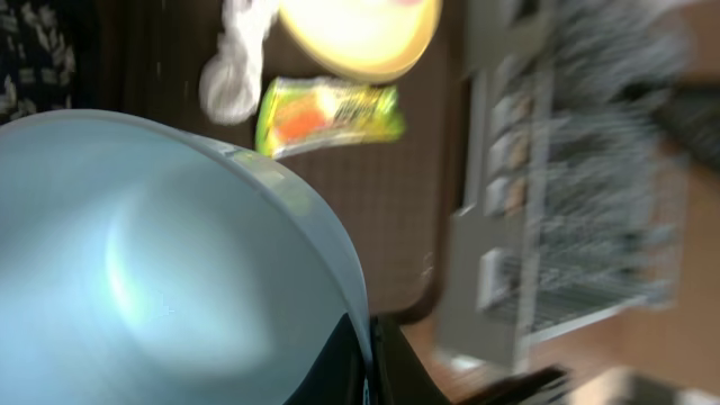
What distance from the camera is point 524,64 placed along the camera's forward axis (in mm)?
341

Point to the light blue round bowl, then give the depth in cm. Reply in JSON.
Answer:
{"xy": [170, 282], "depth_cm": 13.5}

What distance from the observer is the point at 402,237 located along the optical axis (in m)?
0.365

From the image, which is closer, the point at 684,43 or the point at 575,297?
the point at 575,297

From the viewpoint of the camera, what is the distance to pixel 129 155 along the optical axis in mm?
112

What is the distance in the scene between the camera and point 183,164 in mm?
120

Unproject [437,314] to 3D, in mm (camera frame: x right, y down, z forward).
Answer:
(80, 120, 395)

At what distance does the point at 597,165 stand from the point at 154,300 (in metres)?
0.652

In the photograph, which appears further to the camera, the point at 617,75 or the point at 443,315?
the point at 617,75

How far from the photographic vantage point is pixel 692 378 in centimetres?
71.4

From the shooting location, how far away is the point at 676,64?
64.5 centimetres

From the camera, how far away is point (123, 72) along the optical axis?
212 mm

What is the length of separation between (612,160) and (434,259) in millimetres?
429

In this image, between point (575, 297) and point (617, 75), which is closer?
point (575, 297)

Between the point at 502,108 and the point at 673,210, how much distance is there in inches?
22.71

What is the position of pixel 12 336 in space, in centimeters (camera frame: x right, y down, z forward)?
(-10.7, 4.1, 11.1)

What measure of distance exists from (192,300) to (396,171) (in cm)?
24.8

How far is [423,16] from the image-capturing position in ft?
1.122
